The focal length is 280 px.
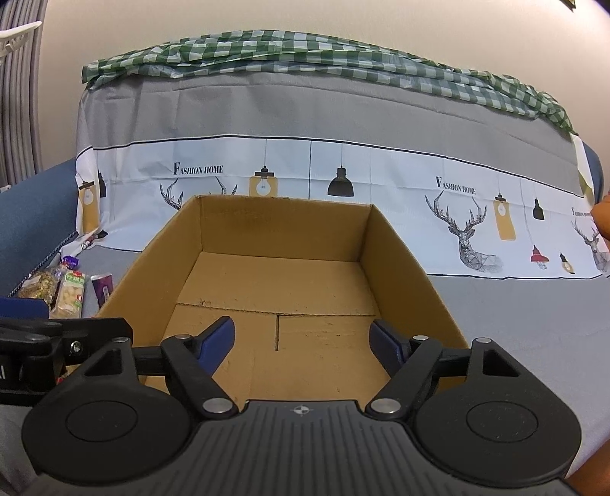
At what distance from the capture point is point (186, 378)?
0.067m

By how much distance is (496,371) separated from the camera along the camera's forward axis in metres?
0.070

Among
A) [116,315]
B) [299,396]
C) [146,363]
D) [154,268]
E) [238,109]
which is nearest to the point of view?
[146,363]

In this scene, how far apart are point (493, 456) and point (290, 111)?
0.650 m

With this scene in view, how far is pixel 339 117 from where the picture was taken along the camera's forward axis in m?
0.584

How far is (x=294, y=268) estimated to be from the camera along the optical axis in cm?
44.8

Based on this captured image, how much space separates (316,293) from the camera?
39.6 cm

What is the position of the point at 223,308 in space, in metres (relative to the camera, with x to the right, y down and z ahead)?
(-0.101, 0.067, 0.352)

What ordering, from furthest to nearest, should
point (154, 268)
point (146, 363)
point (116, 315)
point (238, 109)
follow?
1. point (238, 109)
2. point (154, 268)
3. point (116, 315)
4. point (146, 363)

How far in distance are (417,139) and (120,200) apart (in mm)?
731

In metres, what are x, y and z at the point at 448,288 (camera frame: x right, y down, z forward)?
(0.269, 0.059, 0.475)

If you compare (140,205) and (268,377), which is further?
(140,205)

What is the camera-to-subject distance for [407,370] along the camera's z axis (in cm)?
7.2

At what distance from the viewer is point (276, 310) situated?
0.358 meters

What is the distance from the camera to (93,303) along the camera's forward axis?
353mm

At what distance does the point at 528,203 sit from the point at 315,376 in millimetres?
784

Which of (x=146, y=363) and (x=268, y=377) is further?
(x=268, y=377)

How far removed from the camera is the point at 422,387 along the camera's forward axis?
65 millimetres

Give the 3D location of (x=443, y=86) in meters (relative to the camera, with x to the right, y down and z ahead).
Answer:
(0.367, -0.443, 0.579)

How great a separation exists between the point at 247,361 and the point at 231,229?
0.739ft

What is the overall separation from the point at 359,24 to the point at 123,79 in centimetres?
66.7

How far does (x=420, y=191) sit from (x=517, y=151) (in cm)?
40.1

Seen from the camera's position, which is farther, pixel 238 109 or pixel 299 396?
pixel 238 109
